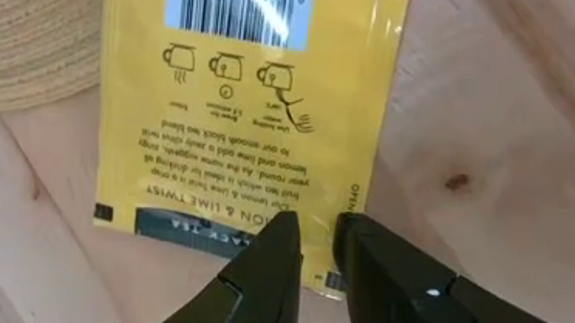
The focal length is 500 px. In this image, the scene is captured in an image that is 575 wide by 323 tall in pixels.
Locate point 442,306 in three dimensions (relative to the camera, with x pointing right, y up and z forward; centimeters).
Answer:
(2.1, -1.9, 6.7)

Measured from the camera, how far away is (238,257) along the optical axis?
3.25 inches

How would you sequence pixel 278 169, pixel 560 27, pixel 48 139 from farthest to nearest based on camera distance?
pixel 48 139, pixel 278 169, pixel 560 27

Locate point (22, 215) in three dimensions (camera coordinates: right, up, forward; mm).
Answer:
(-72, -15, 136)

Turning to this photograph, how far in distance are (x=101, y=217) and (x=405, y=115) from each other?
0.074 m

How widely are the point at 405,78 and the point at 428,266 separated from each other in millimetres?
32

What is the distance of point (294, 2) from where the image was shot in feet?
0.289

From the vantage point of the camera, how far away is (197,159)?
10.3 centimetres

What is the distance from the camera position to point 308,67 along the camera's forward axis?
0.296 feet

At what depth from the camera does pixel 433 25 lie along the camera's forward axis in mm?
82

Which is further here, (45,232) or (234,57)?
(45,232)

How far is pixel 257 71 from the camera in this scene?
0.094m

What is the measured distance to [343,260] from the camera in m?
0.103

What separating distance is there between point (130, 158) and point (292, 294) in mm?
51

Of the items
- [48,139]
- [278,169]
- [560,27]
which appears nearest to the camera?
[560,27]

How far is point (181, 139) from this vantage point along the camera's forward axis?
4.06 inches

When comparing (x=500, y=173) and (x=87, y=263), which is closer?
(x=500, y=173)

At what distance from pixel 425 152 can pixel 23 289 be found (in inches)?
4.73

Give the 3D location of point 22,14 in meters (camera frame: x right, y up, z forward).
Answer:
(-0.062, 0.035, 0.117)

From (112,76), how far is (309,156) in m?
0.046

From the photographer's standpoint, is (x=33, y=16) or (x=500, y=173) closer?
(x=500, y=173)

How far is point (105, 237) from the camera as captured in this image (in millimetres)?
125
